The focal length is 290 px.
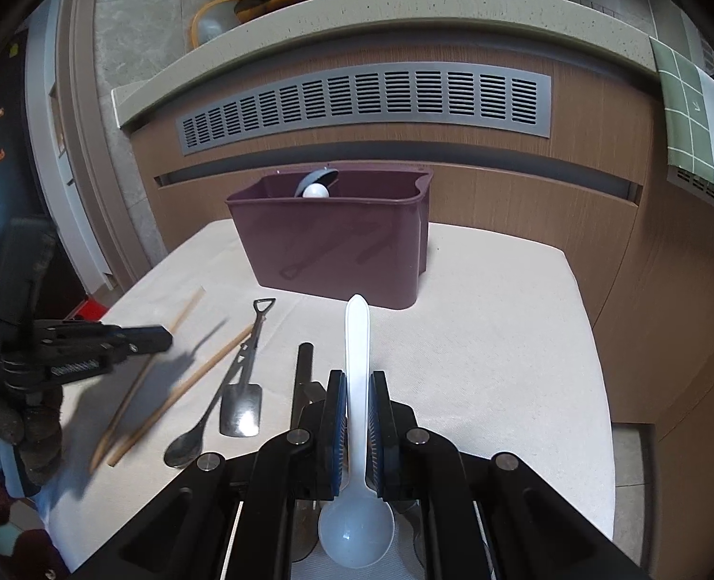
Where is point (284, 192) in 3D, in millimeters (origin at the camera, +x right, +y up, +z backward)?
(-81, 110, -309)

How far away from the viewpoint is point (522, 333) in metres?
0.220

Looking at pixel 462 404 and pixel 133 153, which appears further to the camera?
pixel 133 153

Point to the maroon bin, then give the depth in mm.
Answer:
[338,239], 235 mm

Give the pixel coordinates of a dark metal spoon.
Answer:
[188,443]

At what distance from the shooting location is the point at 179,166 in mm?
468

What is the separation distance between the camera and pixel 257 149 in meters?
0.400

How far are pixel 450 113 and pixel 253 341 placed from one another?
329 mm

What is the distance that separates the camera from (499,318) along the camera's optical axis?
23.7 centimetres

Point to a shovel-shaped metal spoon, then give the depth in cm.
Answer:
(241, 400), 19.5 cm

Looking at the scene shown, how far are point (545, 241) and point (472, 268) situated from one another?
139 millimetres

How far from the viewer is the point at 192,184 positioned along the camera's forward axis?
0.489m

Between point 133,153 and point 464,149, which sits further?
point 133,153

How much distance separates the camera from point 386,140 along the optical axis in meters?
0.336

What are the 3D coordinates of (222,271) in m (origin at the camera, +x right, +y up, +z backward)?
(-0.175, 0.026, -0.353)

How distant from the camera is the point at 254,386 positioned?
203 mm

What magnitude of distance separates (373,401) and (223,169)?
507 mm

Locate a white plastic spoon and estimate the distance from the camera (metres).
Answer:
(356, 361), 0.117 metres

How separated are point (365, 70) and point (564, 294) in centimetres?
34.6

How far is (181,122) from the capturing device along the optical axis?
40.5 centimetres

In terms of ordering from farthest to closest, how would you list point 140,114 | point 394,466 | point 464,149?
point 140,114 → point 464,149 → point 394,466
